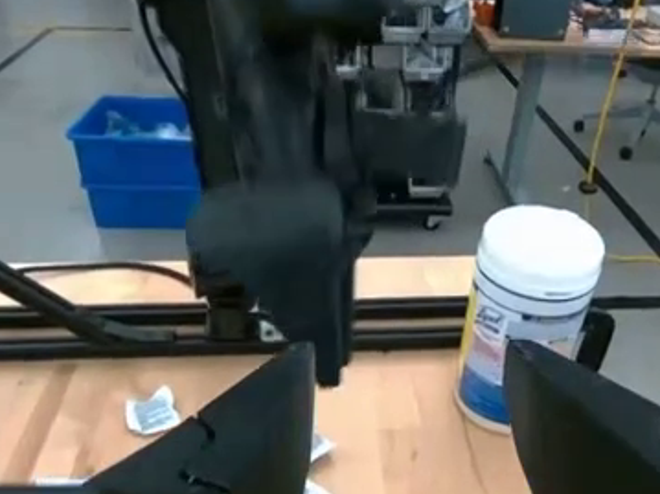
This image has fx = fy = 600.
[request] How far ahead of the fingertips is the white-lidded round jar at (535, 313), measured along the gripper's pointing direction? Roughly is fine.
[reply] 37 centimeters.
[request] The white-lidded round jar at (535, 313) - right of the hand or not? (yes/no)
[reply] Yes.
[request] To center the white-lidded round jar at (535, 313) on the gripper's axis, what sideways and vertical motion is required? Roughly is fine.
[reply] 15 centimeters right and 17 centimeters down.
